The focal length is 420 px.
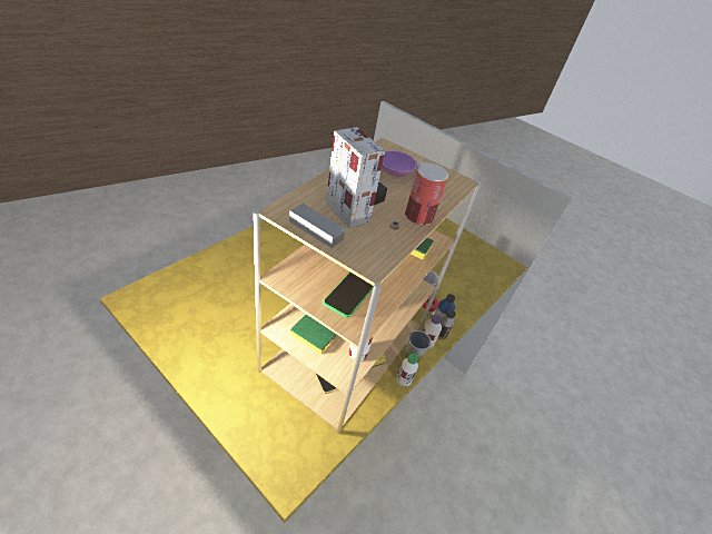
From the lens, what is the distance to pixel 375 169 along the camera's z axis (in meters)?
0.818

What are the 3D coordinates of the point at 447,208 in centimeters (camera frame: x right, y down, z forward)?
(21.7, -13.8, 100.2)

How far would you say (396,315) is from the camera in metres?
1.278

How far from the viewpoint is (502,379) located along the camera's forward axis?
8.120 ft

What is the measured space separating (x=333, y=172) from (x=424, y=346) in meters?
0.736

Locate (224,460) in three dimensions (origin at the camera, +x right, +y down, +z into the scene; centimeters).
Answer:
(-60.3, 88.3, 193.5)

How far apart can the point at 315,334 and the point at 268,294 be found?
1.458ft

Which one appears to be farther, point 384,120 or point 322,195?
point 384,120

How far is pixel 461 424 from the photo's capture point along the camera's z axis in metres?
2.235

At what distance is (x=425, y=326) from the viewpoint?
1.419 metres

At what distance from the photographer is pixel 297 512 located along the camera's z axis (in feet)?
5.995

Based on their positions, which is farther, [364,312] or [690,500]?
[690,500]

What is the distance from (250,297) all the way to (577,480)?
1.863 metres

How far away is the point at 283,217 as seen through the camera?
88.8cm

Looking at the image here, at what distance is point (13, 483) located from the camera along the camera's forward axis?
1749 mm

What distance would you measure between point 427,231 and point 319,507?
149.6 centimetres

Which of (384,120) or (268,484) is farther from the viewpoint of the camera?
(384,120)
